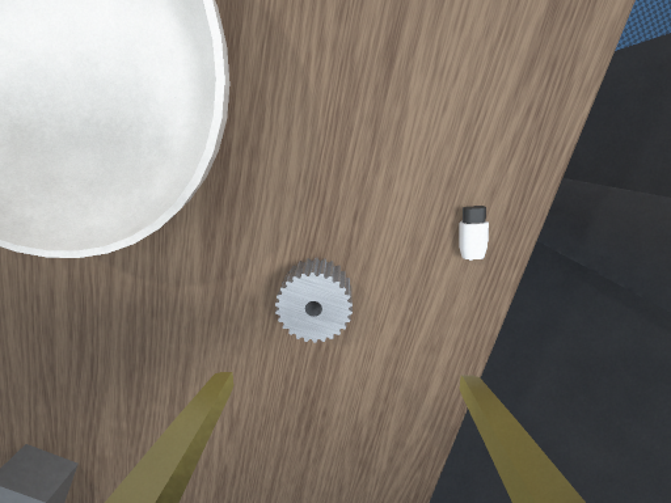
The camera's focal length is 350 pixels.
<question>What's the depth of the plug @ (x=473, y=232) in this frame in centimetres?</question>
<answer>17.5cm</answer>
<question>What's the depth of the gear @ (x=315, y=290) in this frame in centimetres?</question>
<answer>17.4cm</answer>
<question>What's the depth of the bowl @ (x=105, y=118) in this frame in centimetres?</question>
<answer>17.0cm</answer>
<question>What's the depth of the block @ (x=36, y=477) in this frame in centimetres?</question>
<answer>22.6cm</answer>
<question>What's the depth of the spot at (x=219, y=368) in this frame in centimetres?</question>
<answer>21.7cm</answer>
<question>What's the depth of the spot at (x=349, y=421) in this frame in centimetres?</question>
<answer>22.6cm</answer>
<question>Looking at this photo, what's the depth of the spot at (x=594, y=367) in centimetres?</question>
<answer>47.7cm</answer>
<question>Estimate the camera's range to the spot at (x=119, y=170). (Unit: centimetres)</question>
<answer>17.5cm</answer>
